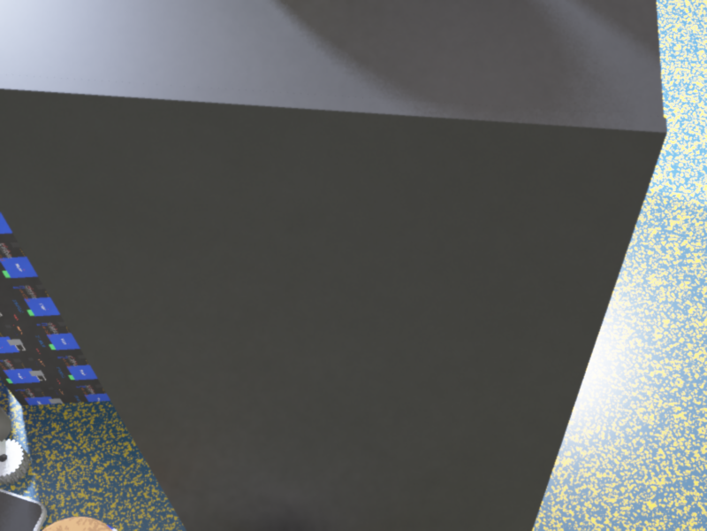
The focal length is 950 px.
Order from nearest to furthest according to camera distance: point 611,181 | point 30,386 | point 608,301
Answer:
point 611,181
point 608,301
point 30,386

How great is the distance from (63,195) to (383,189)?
0.12 meters

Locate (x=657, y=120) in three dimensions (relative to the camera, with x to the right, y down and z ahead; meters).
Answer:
(0.091, -0.043, 0.284)

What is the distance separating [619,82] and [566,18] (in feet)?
0.11

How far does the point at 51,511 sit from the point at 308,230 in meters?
0.54

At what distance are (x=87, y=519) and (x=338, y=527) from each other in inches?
6.80

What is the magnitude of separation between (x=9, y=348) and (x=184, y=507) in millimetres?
224

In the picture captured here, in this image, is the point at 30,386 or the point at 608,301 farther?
the point at 30,386

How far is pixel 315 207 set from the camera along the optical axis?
0.34 m

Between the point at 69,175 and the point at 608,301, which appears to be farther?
the point at 608,301

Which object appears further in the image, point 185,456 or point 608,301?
point 185,456

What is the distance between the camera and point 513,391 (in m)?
0.43

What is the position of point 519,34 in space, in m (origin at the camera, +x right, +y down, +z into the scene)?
(0.054, -0.075, 0.308)

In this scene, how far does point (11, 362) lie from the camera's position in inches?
30.51

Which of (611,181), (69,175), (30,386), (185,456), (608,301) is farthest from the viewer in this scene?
(30,386)

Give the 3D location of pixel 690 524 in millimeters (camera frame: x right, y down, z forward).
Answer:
(268, 205, 756)

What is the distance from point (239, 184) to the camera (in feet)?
1.08

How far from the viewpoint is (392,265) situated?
35.9 centimetres

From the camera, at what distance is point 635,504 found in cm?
76.7

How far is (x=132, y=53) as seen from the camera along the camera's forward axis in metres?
0.31

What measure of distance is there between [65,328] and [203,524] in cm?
19.2

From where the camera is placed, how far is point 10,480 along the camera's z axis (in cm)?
79.5

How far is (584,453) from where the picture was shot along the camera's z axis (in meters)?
0.79
